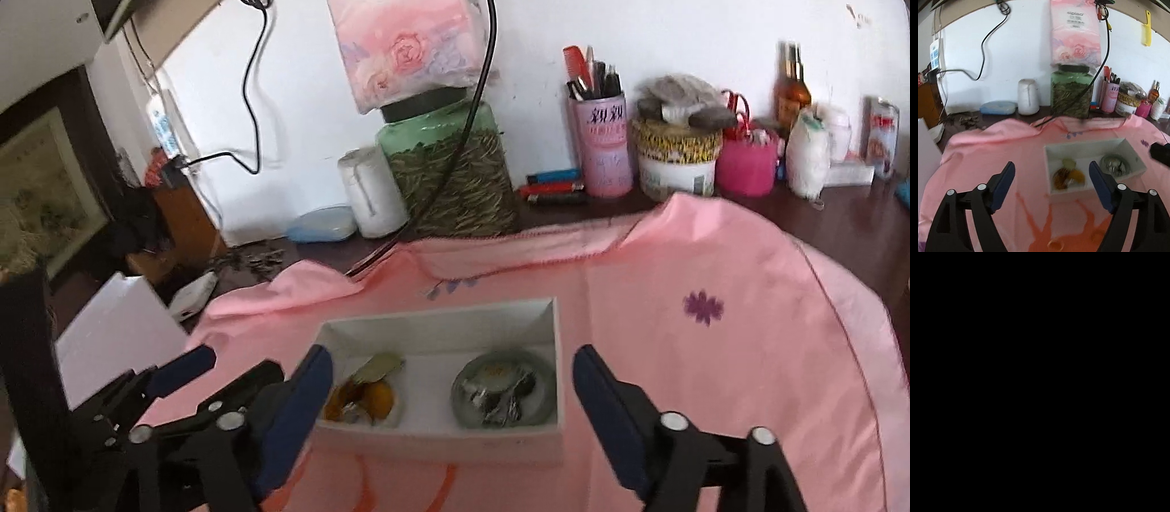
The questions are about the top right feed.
### Between the white open box at (1092, 150) and pixel (1035, 39), how much farther out is the latter?
3.7 in

### Depth to pixel (1056, 227), please.
5.1 in

### How far off is the white roll at (1027, 99) from whoever took this picture?
14.8 in

### Checking: how far is pixel (1045, 184) from my camera right now?
7.7 in

### Of pixel (1010, 150) and pixel (973, 186), which lies nearer to the camera?
pixel (973, 186)

### Tell me the distance between the white roll at (1027, 99) and the white open box at (1092, 150).
9.9 in

